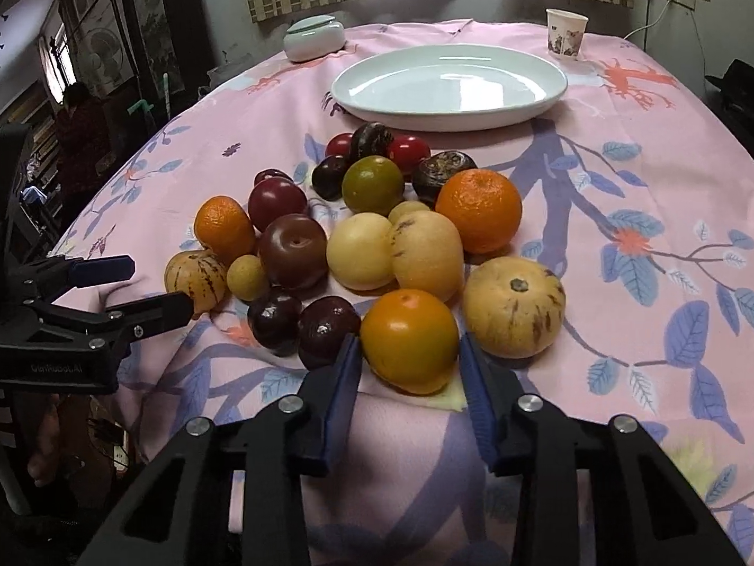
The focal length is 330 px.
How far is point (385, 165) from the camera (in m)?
0.189
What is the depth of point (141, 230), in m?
0.243
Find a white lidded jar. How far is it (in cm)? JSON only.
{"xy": [314, 38], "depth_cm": 53.0}
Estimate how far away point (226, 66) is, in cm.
92.6
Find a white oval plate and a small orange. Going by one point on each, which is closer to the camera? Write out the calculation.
White oval plate: pixel (448, 123), depth ~ 23.7 cm
Small orange: pixel (411, 338), depth ~ 10.9 cm
Compare the depths: 10.9 < 23.7
Closer to the camera: small orange
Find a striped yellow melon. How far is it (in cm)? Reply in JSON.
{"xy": [514, 306], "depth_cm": 11.9}
